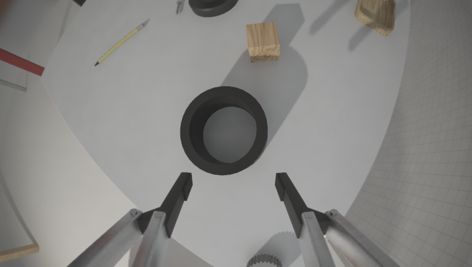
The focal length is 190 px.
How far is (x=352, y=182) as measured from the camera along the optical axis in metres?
0.216

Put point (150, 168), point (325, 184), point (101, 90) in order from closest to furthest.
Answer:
point (325, 184)
point (150, 168)
point (101, 90)

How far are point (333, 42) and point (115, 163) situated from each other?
1.343ft

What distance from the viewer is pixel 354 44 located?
0.236m

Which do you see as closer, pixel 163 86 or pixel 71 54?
pixel 163 86

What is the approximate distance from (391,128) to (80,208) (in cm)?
209.7

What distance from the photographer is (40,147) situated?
1.283m

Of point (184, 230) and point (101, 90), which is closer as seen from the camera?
point (184, 230)

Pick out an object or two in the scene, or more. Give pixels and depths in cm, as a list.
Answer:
- tray [378, 13]: 23.0 cm
- block [263, 42]: 21.8 cm
- pen [119, 43]: 30.8 cm
- bolt [178, 6]: 29.3 cm

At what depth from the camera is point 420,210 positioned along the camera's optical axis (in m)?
0.306

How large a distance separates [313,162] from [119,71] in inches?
14.43

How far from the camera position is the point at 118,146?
0.283 m

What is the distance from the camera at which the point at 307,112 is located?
238mm

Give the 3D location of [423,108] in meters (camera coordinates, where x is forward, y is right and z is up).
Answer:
(0.466, 0.709, 0.094)

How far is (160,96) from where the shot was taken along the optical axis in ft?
0.915

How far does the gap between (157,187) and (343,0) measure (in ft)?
1.477

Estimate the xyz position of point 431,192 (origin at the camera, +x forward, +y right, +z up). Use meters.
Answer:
(0.293, 0.518, -0.155)

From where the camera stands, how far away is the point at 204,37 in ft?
0.916
